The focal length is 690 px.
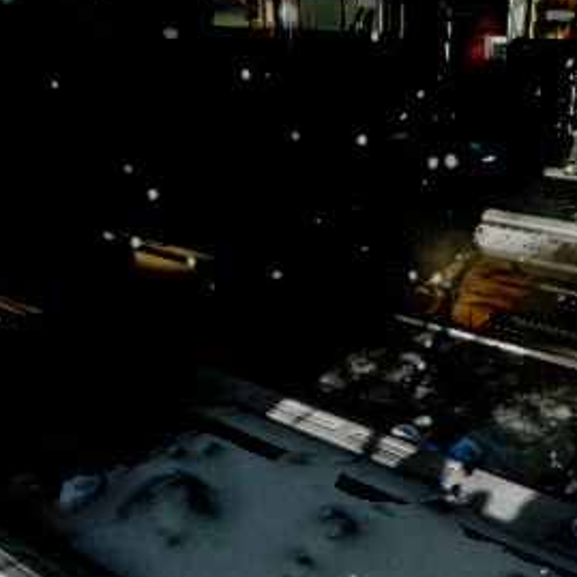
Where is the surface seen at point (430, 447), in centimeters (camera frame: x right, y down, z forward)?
(78, 87, 360)

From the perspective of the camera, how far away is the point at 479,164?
29.0 ft

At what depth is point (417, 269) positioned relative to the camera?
6203 millimetres

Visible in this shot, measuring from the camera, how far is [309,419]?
12.7 ft

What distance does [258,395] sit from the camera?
419 centimetres

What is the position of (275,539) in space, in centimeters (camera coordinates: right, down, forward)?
(-5, 109, 288)

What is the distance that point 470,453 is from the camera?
3511 mm

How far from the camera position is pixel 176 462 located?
3484 millimetres

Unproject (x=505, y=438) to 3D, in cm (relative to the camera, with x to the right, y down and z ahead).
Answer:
(122, 84, 363)

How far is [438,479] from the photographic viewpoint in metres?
3.24

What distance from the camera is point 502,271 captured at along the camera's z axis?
19.5ft

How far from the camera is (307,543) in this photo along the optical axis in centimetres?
281
